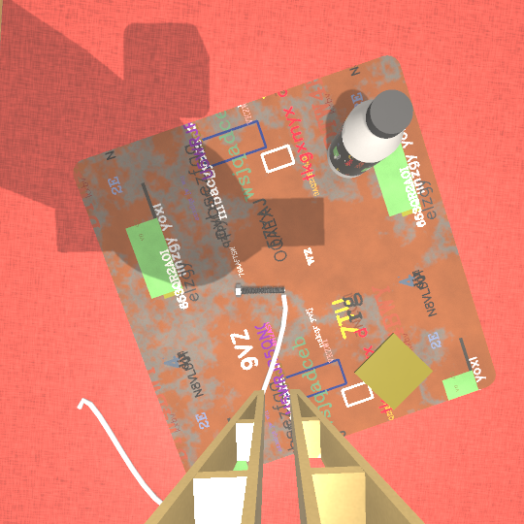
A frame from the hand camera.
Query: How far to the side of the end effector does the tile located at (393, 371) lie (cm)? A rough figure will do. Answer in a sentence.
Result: Measured sideways from the fingers, the position of the tile located at (393, 371) is 13 centimeters right.
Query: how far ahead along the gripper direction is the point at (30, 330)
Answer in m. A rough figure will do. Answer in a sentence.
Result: Counting only the direction the gripper points, the point at (30, 330) is ahead of the jaw tips by 0.28 meters.
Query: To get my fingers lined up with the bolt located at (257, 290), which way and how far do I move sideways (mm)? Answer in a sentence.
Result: Measured sideways from the fingers, the position of the bolt located at (257, 290) is 18 millimeters left.
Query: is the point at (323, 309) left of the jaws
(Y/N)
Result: N.
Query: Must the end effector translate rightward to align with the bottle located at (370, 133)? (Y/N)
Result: Y.
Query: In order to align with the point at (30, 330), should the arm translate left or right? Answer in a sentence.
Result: Relative to my fingers, the point at (30, 330) is on my left.
